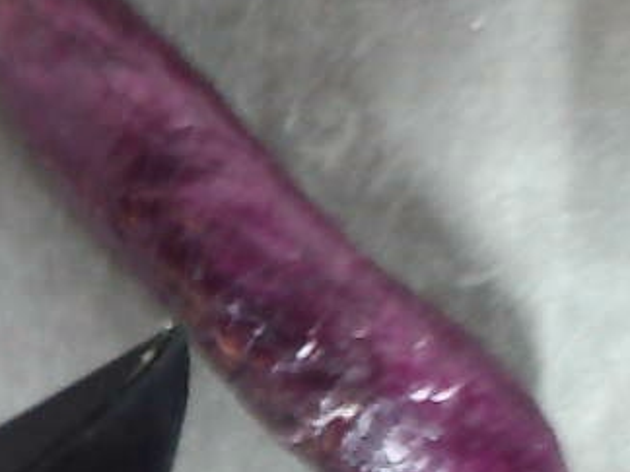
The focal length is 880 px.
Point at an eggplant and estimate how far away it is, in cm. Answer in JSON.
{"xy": [234, 232], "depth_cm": 14.9}
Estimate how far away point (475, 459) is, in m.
0.155
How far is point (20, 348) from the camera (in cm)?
17.3
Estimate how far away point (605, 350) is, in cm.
20.4
